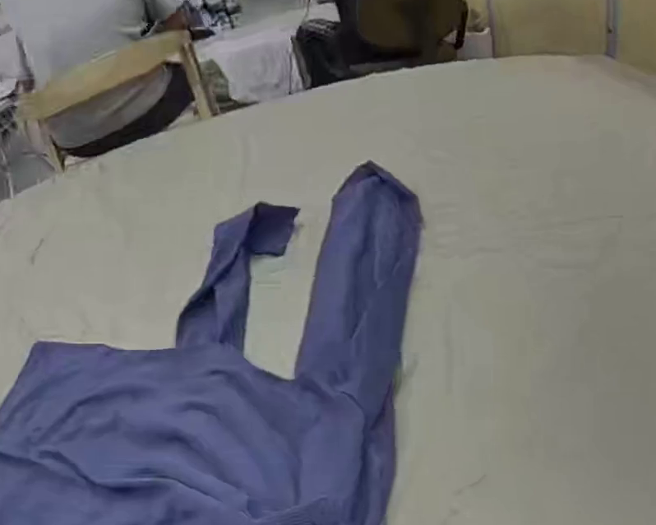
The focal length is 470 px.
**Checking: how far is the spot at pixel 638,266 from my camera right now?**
41.4cm.

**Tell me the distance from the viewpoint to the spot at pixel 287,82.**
202.0cm.

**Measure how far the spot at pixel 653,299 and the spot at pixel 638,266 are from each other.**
4.9cm.

